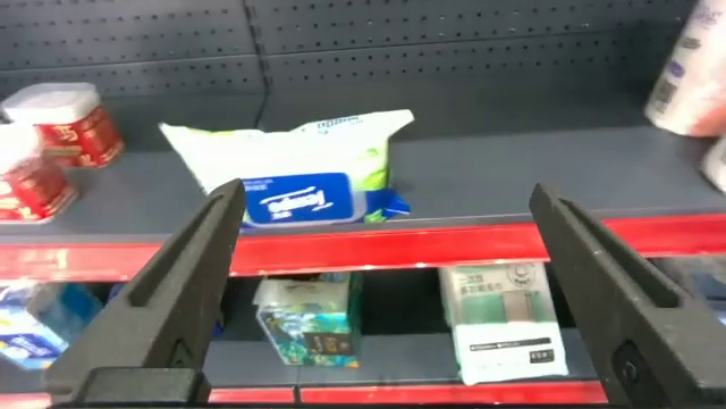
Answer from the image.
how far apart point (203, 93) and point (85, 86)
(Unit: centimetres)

17

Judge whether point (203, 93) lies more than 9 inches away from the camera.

Yes.

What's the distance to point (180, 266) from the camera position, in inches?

4

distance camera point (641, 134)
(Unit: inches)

17

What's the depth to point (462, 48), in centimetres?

53

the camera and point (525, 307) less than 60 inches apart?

Yes.

